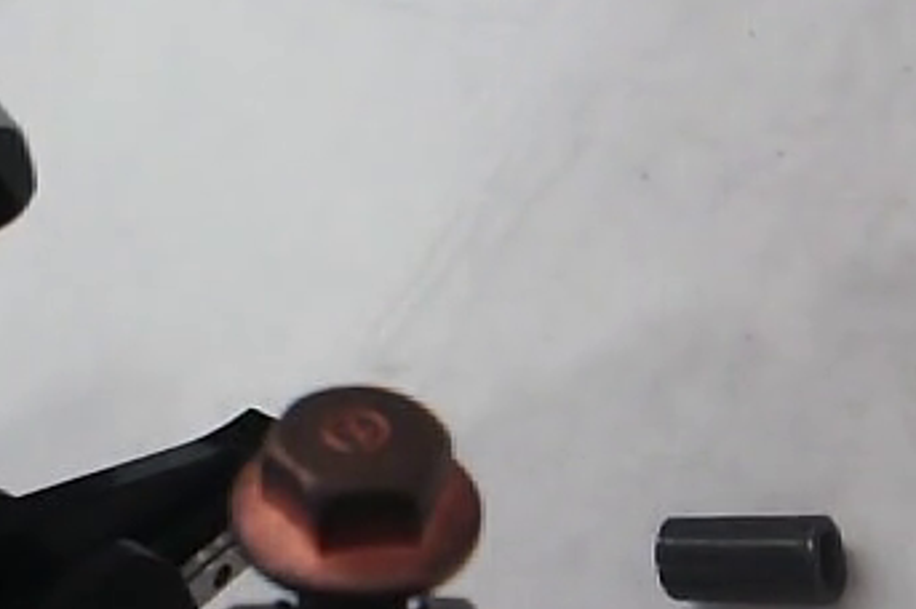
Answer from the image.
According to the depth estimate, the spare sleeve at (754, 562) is 26.1cm from the camera.
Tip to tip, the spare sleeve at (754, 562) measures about 3.7cm.
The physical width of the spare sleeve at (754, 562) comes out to 1.7cm.
